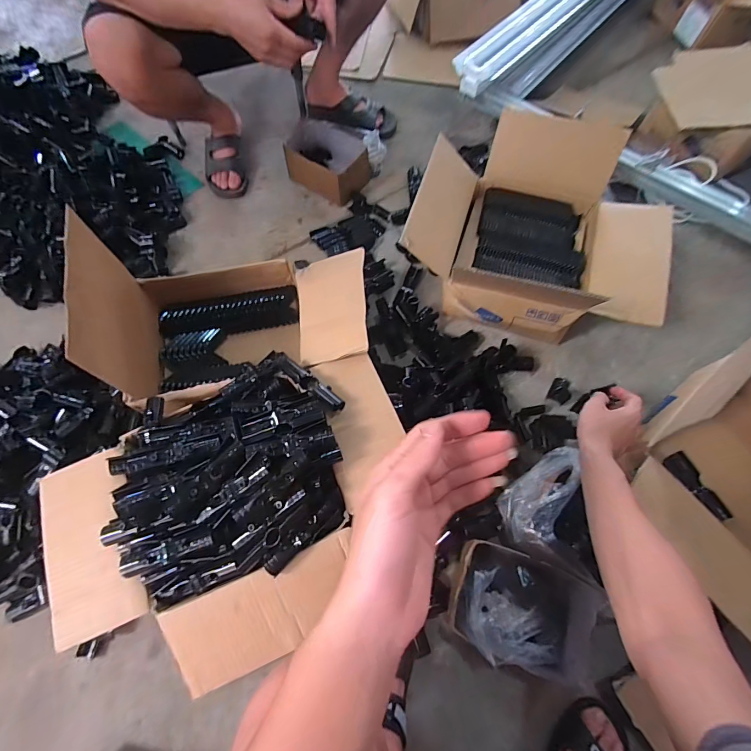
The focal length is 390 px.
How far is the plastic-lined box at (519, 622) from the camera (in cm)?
64.1
